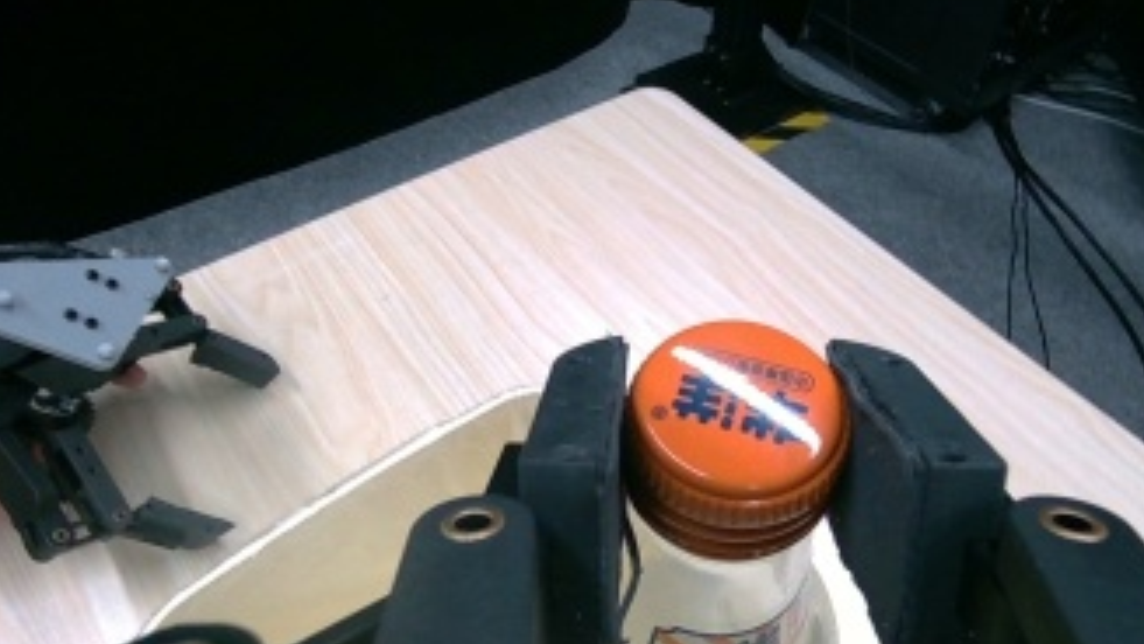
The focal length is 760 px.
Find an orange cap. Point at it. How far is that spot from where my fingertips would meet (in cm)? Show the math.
Where the fingertips would meet: pixel (719, 393), depth ≈ 11.2 cm
Orange cap: pixel (736, 418), depth ≈ 8.9 cm
Ahead = object depth - fingertip depth = 8.9 - 11.2 = -2.3 cm
Right of the fingertips ≈ 0.0 cm
Down from the fingertips ≈ 0.1 cm
Straight-line distance = √(ahead² + right² + down²) = √((-2.3)² + 0.0² + 0.1²) = 2.3 cm
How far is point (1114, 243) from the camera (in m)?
1.499
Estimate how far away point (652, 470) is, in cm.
8.6
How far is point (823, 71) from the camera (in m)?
1.775
